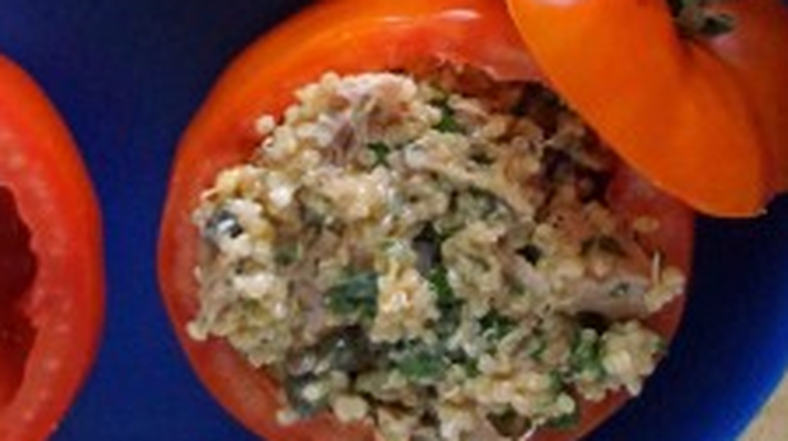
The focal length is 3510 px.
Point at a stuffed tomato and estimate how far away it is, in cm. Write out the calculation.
Position in the image: (411, 243)
Edge pixels: (222, 75), (614, 411)
Size in pixels = sqrt((614 - 222)**2 + (411 - 75)**2) = 516 px
Real size ~ 7.9 cm
Distance = focal length * real size / size in pixels = 3510 * 7.9 / 516 = 53.7 cm
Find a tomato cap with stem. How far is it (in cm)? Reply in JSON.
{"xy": [649, 5], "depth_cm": 51.7}
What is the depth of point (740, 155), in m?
0.52
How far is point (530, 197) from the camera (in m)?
0.53
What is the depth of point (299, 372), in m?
0.54
